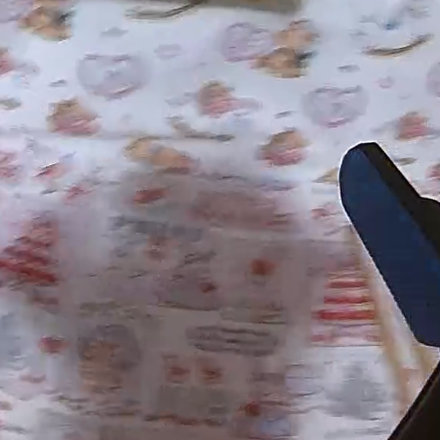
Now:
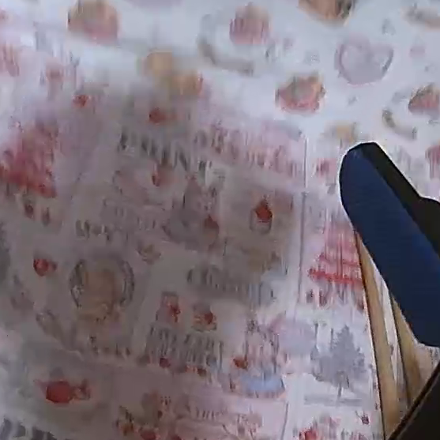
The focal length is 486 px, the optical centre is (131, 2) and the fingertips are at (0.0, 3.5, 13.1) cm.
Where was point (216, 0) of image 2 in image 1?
[177, 80]
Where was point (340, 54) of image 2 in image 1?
[309, 103]
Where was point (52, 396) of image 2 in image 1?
out of view
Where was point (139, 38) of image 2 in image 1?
[116, 128]
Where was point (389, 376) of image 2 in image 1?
[407, 400]
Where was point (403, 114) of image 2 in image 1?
[392, 144]
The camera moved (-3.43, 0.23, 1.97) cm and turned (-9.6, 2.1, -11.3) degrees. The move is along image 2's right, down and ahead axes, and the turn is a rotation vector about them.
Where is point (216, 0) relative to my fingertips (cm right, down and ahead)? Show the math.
In image 1: (177, 80)
Lens distortion: small
With the camera's turn undone = (177, 80) rotated by (9.6, -2.1, 11.3) degrees = (151, 4)
Parallax in x = 151 − 216 = -65 px
Pixels from centre = 151 − 131 = 20 px
Depth = (focal length × move right − pixels from centre × move ahead) ÷ parallax = (486 × (-3.43) − 20 × 1.97) ÷ (-65) = (-1666.98 − 39.4) ÷ (-65) = -1706.38 ÷ (-65) = 26.3 cm
Right of the camera = (x − centre x) × depth ÷ focal length = (216 − 131) × 26.3 ÷ 486 = 4.6 cm
Down from the camera = (y − centre y) × depth ÷ focal length = (0 − 2) × 26.3 ÷ 486 = -0.1 cm
From the fingertips = (right, down, depth) − fingertips = (4.6, -0.1, 26.3) − (0.0, 3.5, 13.1) = (4.6, -3.6, 13.2) cm
Between the fingers? no
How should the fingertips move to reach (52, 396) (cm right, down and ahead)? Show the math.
In image 1: out of view, so can't triangulate
Depth by eye ≈ 14.0 cm
Right of the camera ≈ -3.1 cm
Down from the camera ≈ 15.2 cm
From the fingertips = (right, down, depth) − fingertips = (-3.1, 15.2, 14.0) − (0.0, 3.5, 13.1) = (-3.1, 11.7, 0.9) cm
Between the fingers? no
